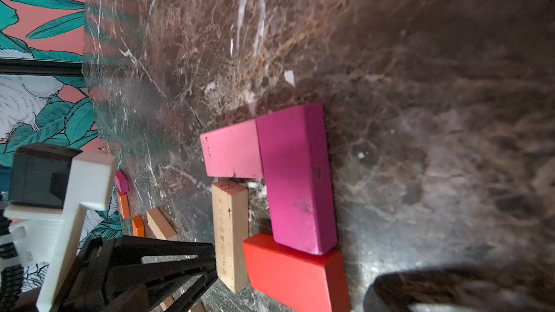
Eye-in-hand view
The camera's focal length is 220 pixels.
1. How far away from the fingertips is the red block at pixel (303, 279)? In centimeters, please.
2.6
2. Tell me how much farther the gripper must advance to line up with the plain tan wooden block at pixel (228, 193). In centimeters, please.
6.0
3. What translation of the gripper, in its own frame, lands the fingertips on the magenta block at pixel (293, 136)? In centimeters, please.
right by 1.6, up by 5.8 and forward by 2.7
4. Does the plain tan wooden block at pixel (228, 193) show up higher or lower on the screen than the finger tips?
higher
